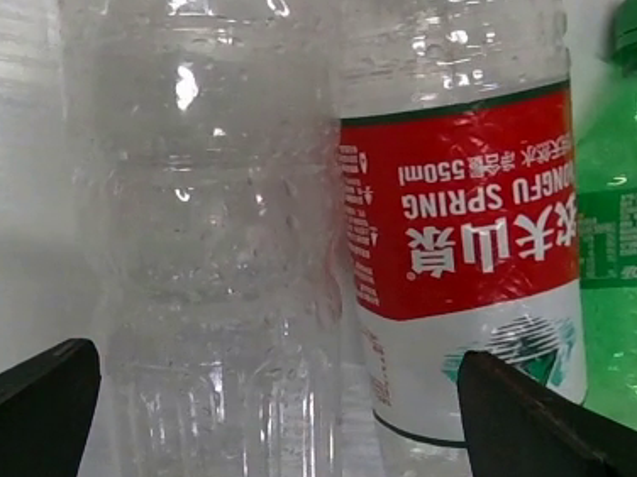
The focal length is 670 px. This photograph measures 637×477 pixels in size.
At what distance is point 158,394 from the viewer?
0.197m

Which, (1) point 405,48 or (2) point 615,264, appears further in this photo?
(2) point 615,264

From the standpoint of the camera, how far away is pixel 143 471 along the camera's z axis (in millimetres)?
200

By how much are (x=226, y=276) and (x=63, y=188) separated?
0.165ft

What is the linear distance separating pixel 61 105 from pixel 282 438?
12.2cm

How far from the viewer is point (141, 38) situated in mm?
178

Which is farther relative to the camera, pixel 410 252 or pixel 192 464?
pixel 192 464

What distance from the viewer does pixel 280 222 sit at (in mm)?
194

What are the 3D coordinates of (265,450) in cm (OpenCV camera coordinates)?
(-1.8, 7.0, 21.4)

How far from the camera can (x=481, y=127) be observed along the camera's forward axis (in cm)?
15.5

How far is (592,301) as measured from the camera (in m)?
0.213

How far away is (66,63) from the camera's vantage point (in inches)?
6.93

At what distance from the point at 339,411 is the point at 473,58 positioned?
0.123 metres

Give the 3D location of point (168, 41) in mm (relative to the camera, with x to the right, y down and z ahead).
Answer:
(-40, -52, 179)

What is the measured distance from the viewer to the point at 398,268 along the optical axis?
0.170 m

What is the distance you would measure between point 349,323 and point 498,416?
0.102 m

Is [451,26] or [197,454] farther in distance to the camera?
[197,454]

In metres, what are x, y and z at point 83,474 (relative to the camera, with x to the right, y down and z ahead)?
(-0.071, 0.071, 0.194)

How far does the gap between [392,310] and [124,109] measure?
0.290 feet

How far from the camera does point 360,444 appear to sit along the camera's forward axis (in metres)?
0.227

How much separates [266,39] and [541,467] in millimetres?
134
